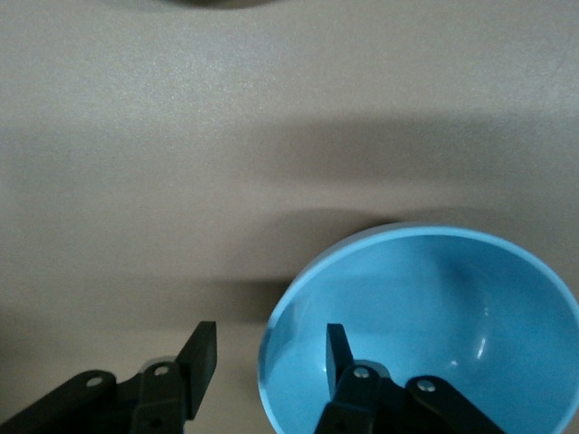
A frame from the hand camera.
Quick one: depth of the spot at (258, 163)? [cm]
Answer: 17.9 cm
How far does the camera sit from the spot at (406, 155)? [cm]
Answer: 17.5 cm
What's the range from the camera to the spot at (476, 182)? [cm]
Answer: 17.6 cm
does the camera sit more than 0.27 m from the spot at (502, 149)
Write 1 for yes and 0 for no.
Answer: 0
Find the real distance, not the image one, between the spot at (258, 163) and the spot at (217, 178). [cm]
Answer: 2.3 cm
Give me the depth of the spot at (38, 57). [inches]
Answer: 6.7 in
